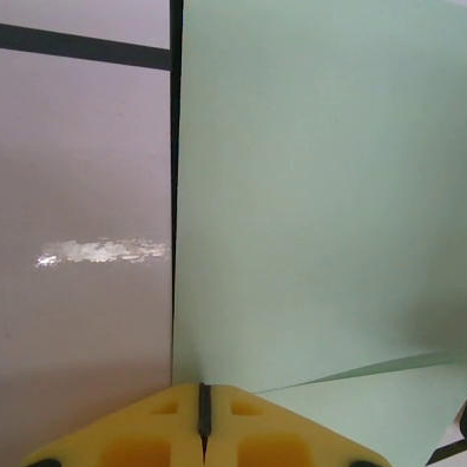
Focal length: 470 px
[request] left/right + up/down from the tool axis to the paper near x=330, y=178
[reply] right 29 mm; up 36 mm
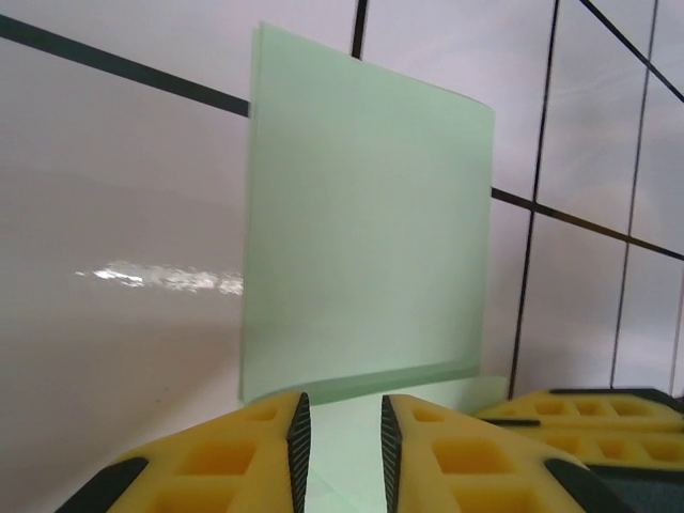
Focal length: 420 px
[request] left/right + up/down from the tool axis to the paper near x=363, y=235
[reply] right 5 mm; up 22 mm
